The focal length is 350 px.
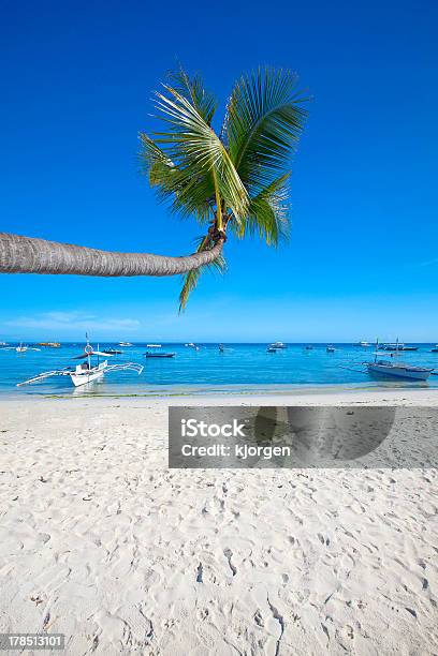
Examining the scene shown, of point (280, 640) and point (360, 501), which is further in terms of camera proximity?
point (360, 501)

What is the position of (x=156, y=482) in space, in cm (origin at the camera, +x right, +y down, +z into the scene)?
(-96, 238, 533)

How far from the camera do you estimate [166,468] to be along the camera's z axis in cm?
593

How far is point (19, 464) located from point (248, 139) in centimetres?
659

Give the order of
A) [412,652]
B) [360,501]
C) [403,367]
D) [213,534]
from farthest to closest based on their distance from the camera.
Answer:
[403,367] > [360,501] > [213,534] > [412,652]

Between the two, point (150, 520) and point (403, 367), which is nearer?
point (150, 520)

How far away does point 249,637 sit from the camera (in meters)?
2.59

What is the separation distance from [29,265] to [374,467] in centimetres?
598

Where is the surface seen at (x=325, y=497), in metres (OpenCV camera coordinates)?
(1.47, 2.34, 4.77)

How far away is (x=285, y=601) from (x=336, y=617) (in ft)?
1.35

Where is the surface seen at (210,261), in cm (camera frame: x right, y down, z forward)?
(-12, -100, 518)

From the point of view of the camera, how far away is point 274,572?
325 centimetres

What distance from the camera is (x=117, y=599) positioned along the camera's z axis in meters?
2.92

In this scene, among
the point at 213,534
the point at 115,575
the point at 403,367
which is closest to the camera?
the point at 115,575

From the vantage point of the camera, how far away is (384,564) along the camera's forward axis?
336 centimetres

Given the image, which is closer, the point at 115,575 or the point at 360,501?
the point at 115,575

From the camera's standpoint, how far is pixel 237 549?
3.61m

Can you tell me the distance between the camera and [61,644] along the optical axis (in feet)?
8.29

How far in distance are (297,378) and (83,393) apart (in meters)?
19.3

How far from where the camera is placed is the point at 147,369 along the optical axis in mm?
41219

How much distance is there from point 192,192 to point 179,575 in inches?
196

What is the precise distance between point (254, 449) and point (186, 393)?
579 inches

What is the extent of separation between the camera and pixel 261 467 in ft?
19.4
